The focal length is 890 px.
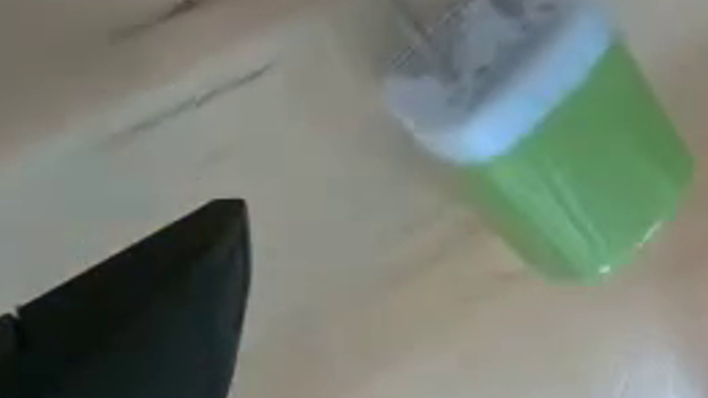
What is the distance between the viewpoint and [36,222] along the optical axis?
12.8 centimetres

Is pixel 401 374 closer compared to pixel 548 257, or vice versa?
pixel 548 257

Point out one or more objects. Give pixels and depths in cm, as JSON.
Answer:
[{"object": "green plug", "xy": [545, 156], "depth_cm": 12.0}]

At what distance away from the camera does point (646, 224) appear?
0.421 ft

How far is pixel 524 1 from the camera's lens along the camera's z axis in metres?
0.142

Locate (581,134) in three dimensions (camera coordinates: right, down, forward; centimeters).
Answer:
(3.2, -0.9, 12.0)

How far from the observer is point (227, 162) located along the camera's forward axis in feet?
0.440

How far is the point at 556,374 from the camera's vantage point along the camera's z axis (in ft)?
0.554

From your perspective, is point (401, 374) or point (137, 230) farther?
point (401, 374)

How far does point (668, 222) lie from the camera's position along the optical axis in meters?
0.167

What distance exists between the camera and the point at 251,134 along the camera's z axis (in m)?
0.134

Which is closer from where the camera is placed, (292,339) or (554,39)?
(554,39)

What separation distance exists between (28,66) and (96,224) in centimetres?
2.4

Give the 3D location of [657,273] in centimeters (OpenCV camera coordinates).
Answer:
(5.9, 1.5, 17.0)

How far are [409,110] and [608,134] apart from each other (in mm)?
29

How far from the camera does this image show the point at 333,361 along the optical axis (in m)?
0.151

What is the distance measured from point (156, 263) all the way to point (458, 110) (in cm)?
4.7
